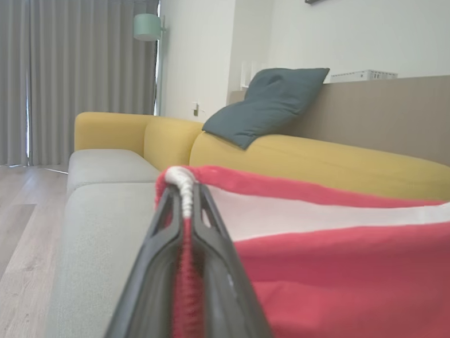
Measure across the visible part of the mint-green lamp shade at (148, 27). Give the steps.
Actual span ≈ 29.3 cm
Opposite edges: (133, 27), (161, 27)
Apparent span = 161 - 133 = 28 px
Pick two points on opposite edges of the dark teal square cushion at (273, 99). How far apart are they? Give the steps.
Actual span ≈ 41.6 cm
Opposite edges: (228, 142), (306, 68)
Apparent span = √((306 - 228)² + (142 - 68)²) = 108 px
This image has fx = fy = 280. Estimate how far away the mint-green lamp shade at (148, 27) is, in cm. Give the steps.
Distance from the camera = focal length · actual span / apparent span = 280 · 29.3 / 28 = 293.0 cm
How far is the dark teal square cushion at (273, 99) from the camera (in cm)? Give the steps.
Distance from the camera = focal length · actual span / apparent span = 280 · 41.6 / 108 = 107.9 cm
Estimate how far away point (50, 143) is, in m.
3.291
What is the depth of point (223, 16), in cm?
183.0
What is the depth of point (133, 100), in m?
3.513
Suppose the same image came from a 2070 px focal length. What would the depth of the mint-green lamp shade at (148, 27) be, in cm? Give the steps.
Distance from the camera = focal length · actual span / apparent span = 2070 · 29.3 / 28 = 2166.1 cm
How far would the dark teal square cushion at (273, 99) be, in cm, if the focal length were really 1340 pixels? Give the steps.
Distance from the camera = focal length · actual span / apparent span = 1340 · 41.6 / 108 = 516.1 cm
